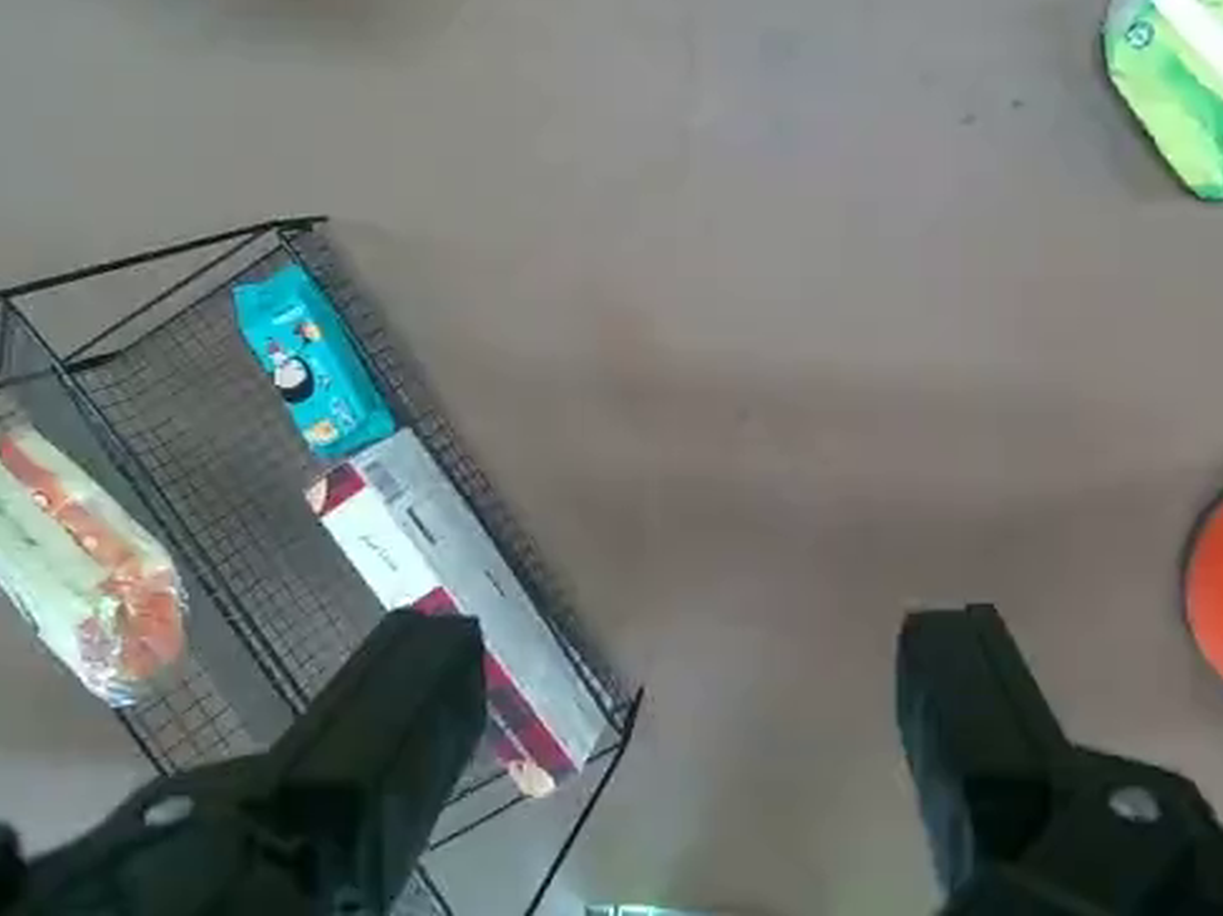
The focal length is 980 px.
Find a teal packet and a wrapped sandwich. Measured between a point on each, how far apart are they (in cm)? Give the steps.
Teal packet: pixel (300, 366), depth ≈ 61.2 cm
Wrapped sandwich: pixel (61, 567), depth ≈ 46.4 cm
Gap across the image ≈ 10.1 cm
Depth gap = 61.2 - 46.4 = 14.8 cm
Straight-line distance = sqrt(gap across the image^2 + depth gap^2) = sqrt(10.1^2 + 14.8^2) = 17.9 cm
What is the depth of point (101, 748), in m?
0.713
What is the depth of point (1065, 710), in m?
0.676
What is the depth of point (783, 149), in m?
0.629
